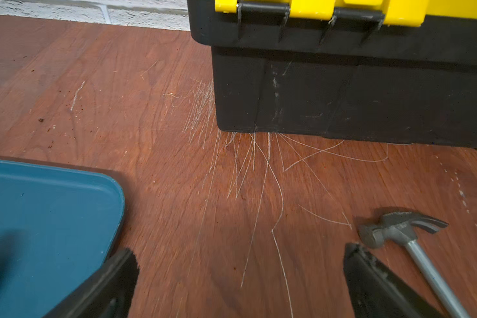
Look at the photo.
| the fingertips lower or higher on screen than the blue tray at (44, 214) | lower |
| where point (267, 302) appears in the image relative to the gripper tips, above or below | below |
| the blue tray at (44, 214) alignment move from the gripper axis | 15.4cm to the left, 3.8cm down |
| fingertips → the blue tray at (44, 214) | 17.1cm |
